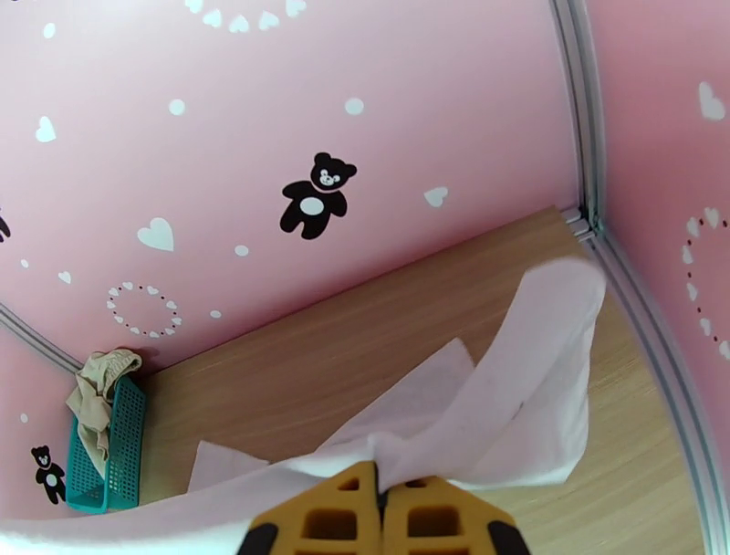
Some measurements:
**how far apart the cream-beige garment @ <96, 392> and the spot at pixel <360, 214>
Round it.**
~28 inches

**What's the distance to the cream-beige garment @ <96, 392> from the camera position? Round it.**
~25 inches

**If you stretched a string from the spot at pixel <492, 510> straight to the spot at pixel <337, 282>, how long would it be? Round it.**
~23 inches

**Depth of the spot at pixel <329, 518> from the viewer? Round it.**
~3 inches

**Which is closer to where the photo was taken from, the spot at pixel <360, 214> or the spot at pixel <337, 282>?**
the spot at pixel <360, 214>

**which is deeper the spot at pixel <661, 413> or the spot at pixel <492, 510>**
the spot at pixel <661, 413>

**I'm checking: the spot at pixel <403, 306> further than 10 inches from the camera? True or false?**
true

